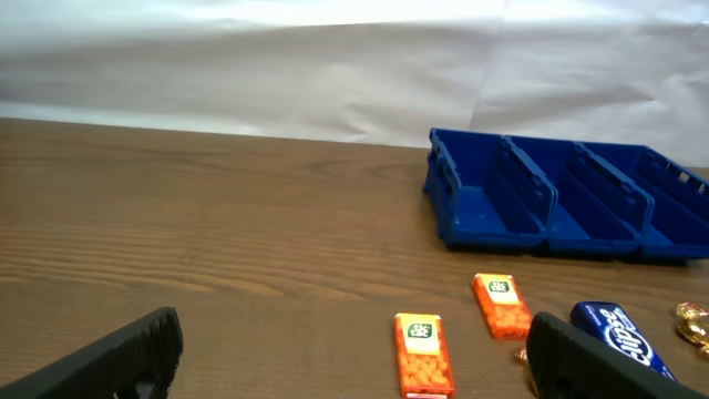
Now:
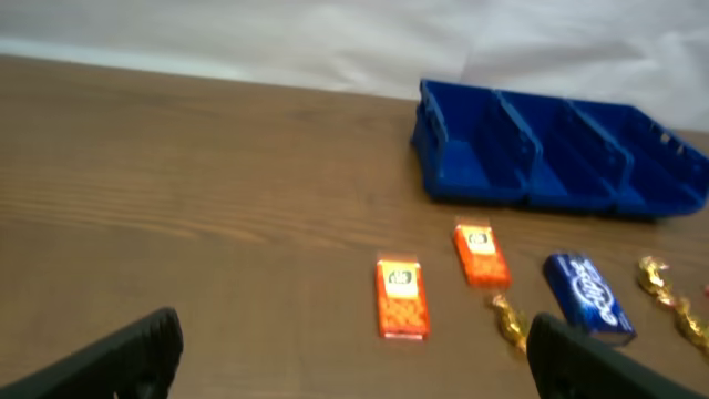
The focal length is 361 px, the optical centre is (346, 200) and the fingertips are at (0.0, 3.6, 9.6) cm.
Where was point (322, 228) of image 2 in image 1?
[338, 280]
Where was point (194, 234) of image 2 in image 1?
[210, 289]
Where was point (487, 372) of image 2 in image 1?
out of view
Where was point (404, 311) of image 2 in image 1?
[426, 368]
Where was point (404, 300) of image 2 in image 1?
[426, 356]
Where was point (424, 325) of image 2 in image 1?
[448, 383]
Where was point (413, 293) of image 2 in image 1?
[435, 347]
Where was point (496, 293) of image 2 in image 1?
[523, 345]
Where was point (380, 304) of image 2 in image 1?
[400, 360]
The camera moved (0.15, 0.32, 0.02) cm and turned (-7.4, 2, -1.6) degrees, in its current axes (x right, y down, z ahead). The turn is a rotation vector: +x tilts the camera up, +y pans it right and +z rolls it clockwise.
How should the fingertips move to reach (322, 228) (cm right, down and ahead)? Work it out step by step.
In image 1: (338, 280)
Lens distortion: small
Corrected for the turn = (338, 280) rotated by (7.4, -2, 1.6) degrees = (324, 232)
Shift in y = 232 - 228 = 4 px, too small to triangulate
Estimated depth ~ 35.1 cm
Right of the camera = (x - centre x) * depth / focal length = (322 - 346) * 35.1 / 361 = -2.3 cm
Down from the camera = (y - centre y) * depth / focal length = (228 - 200) * 35.1 / 361 = 2.7 cm
Offset = (right, down, depth) - fingertips = (-2.3, 2.7, 35.1) - (0.0, 3.6, 9.6) = (-2.3, -0.9, 25.5) cm
If I closed now, would that point be between the fingertips? no
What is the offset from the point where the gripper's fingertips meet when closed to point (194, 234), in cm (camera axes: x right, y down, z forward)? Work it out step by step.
In image 1: (210, 289)
Lens distortion: small
Corrected for the turn = (210, 289) rotated by (7.4, -2, 1.6) degrees = (197, 238)
Shift in y = 238 - 234 = 4 px, too small to triangulate
Estimated depth ~ 32.6 cm
Right of the camera = (x - centre x) * depth / focal length = (194 - 346) * 32.6 / 361 = -13.7 cm
Down from the camera = (y - centre y) * depth / focal length = (234 - 200) * 32.6 / 361 = 3.1 cm
Offset = (right, down, depth) - fingertips = (-13.7, 3.1, 32.6) - (0.0, 3.6, 9.6) = (-13.7, -0.5, 23.0) cm
If I closed now, would that point be between the fingertips? no
